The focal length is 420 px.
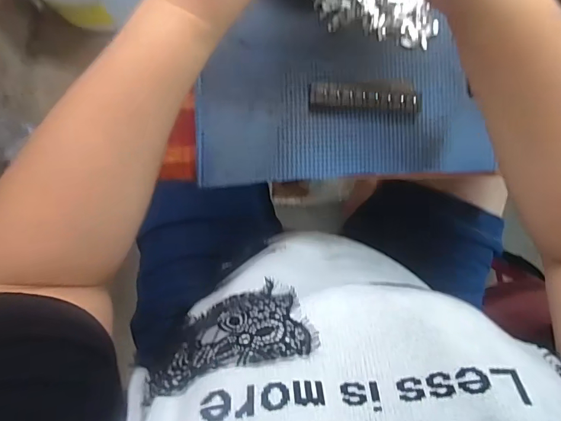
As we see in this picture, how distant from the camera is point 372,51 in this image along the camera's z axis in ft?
1.241

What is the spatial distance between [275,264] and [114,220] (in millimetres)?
149

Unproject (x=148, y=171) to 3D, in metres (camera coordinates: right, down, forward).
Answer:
(-0.089, -0.027, 0.288)

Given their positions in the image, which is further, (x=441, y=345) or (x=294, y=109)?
(x=294, y=109)

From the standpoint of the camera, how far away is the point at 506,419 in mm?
194

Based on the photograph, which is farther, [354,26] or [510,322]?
[510,322]

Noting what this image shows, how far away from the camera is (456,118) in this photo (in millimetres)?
378

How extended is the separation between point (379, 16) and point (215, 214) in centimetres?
28.2

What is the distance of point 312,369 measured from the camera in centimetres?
22.8

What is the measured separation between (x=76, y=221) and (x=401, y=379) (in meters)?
0.209

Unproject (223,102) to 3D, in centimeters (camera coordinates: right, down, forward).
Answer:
(-4.9, -9.4, 36.7)

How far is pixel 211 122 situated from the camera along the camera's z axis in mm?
366

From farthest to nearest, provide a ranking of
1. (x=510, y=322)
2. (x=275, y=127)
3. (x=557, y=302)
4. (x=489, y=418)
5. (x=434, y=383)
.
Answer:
(x=510, y=322) → (x=275, y=127) → (x=557, y=302) → (x=434, y=383) → (x=489, y=418)

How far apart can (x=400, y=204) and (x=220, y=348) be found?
0.423m

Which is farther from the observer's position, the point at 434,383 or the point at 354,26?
the point at 354,26

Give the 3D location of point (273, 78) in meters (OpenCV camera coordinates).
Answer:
(-0.006, -0.115, 0.368)

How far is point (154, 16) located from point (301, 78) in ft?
0.488

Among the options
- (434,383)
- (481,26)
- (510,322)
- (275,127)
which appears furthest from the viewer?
(510,322)

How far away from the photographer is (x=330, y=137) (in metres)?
0.374

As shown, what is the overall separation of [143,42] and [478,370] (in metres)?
0.266

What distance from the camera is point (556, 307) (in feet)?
0.993

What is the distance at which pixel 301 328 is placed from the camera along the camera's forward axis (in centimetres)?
24.3

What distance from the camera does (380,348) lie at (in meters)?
0.243
